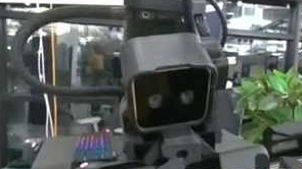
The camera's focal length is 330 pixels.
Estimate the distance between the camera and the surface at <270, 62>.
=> 353 centimetres
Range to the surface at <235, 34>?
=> 356 centimetres
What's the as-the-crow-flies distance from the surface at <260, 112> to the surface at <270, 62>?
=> 320 centimetres
